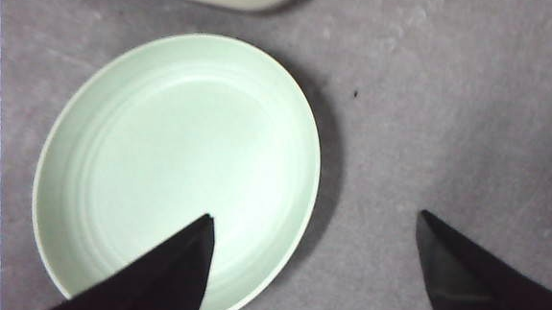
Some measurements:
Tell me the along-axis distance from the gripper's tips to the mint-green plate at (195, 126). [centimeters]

19.4

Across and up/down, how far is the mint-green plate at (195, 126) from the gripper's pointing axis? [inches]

left 3.5, down 1.8

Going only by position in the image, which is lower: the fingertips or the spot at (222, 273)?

the spot at (222, 273)

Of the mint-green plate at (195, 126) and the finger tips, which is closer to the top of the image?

the mint-green plate at (195, 126)

